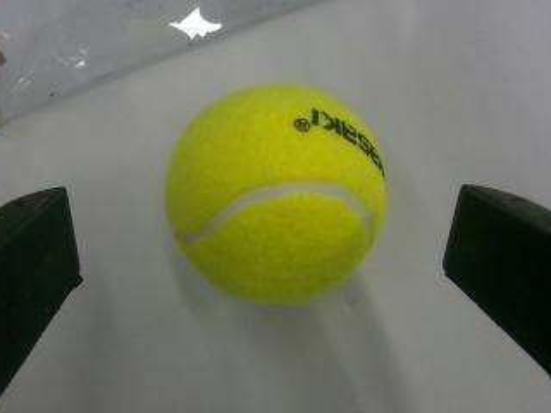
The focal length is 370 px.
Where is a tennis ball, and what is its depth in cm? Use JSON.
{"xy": [276, 184], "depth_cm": 8.7}
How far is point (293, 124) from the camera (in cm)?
8.9
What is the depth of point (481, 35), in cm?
16.3
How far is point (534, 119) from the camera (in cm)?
15.5
